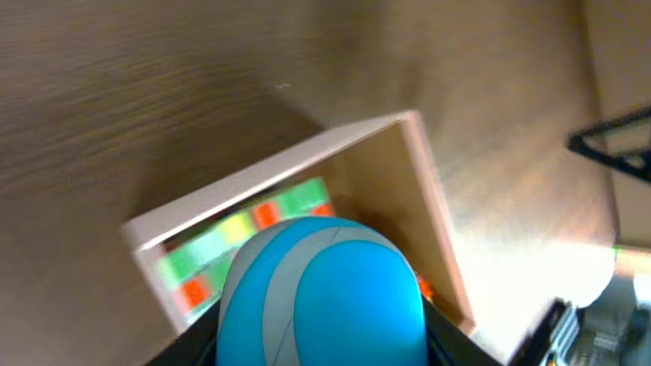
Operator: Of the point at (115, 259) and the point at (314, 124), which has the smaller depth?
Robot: The point at (115, 259).
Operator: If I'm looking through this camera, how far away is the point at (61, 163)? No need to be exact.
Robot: 21 cm.
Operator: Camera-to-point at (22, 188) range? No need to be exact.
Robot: 20 cm.
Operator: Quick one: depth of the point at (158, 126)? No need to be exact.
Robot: 24 cm.
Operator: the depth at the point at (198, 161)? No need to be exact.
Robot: 25 cm.
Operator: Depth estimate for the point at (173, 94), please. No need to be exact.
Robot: 24 cm.
